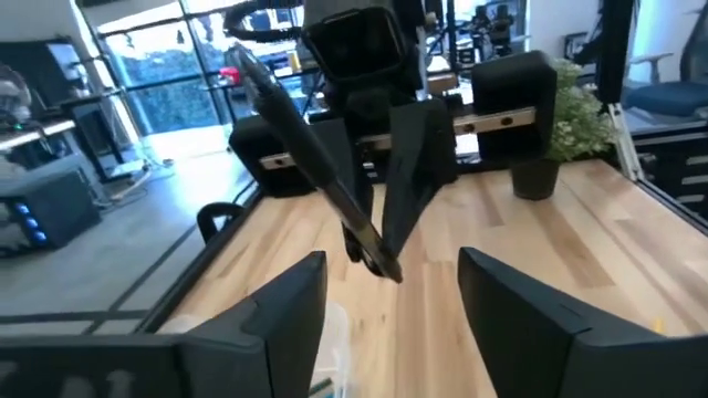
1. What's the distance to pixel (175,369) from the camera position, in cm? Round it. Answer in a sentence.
Measured from the camera, pixel (175,369) is 4 cm away.
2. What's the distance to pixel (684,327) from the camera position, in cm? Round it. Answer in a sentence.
Measured from the camera, pixel (684,327) is 35 cm away.
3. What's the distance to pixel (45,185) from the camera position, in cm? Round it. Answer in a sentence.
Measured from the camera, pixel (45,185) is 278 cm away.
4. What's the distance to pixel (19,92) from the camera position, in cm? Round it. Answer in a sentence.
Measured from the camera, pixel (19,92) is 311 cm away.
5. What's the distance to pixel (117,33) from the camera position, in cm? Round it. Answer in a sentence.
Measured from the camera, pixel (117,33) is 437 cm away.
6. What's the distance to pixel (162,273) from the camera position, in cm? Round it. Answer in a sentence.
Measured from the camera, pixel (162,273) is 225 cm away.
